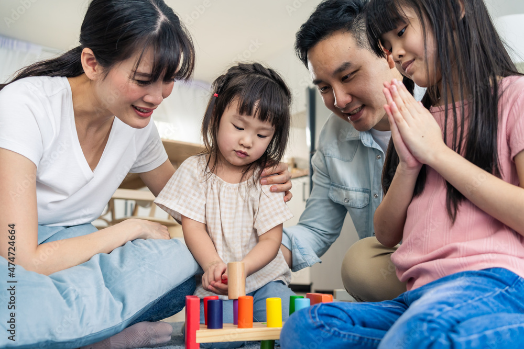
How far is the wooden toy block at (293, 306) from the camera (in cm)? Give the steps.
Opposite edges: (291, 295), (291, 314)
Physical size ≈ 3.6 cm
Size in pixels = 314 - 295 = 19 px
Focal length ≈ 410 px
Distance = focal length × physical size / size in pixels = 410 × 3.6 / 19 = 77.7 cm
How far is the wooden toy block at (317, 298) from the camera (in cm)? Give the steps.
Opposite edges: (306, 297), (332, 297)
Physical size ≈ 5.1 cm
Size in pixels = 332 - 306 = 26 px
Distance = focal length × physical size / size in pixels = 410 × 5.1 / 26 = 80.4 cm
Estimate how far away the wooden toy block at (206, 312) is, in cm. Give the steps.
Opposite edges: (217, 295), (204, 324)
Physical size ≈ 5.9 cm
Size in pixels = √((217 - 204)² + (324 - 295)²) = 32 px
Distance = focal length × physical size / size in pixels = 410 × 5.9 / 32 = 75.6 cm
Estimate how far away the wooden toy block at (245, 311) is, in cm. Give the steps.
Opposite edges: (245, 295), (245, 328)
Physical size ≈ 5.8 cm
Size in pixels = 328 - 295 = 33 px
Distance = focal length × physical size / size in pixels = 410 × 5.8 / 33 = 72.1 cm
